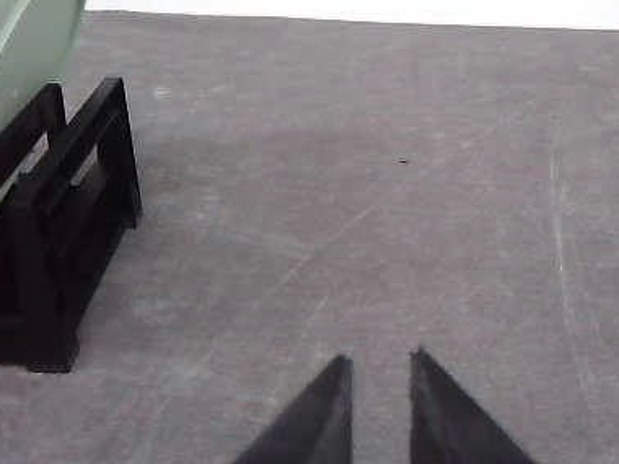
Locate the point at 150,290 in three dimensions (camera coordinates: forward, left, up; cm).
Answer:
(34.9, 7.2, -2.7)

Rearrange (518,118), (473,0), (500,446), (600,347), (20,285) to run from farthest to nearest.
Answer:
(473,0), (518,118), (600,347), (20,285), (500,446)

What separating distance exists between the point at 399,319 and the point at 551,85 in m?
0.32

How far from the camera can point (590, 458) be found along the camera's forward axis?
0.26 metres

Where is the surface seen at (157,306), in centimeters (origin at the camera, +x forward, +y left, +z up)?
(33.9, 6.7, -3.3)

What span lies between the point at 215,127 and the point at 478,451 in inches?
16.72

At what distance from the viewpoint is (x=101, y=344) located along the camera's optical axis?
1.046ft

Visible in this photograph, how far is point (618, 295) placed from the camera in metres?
0.34

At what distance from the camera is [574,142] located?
0.48m

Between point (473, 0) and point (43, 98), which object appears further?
point (473, 0)

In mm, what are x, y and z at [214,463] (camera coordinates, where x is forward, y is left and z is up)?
(266, 33, -81)

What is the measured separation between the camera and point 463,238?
1.260 ft

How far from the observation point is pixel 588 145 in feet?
1.57

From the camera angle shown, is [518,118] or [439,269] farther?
[518,118]

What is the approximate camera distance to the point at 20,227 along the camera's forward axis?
0.27 meters

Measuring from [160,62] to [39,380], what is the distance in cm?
34.9

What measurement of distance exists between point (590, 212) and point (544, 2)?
0.35m

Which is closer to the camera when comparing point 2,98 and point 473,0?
point 2,98

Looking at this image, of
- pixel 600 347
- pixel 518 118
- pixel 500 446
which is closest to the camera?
pixel 500 446

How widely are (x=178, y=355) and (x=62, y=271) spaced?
5.7 centimetres

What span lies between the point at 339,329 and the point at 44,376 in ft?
0.39

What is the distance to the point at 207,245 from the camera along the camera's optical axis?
0.38 m

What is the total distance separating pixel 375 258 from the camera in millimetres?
370
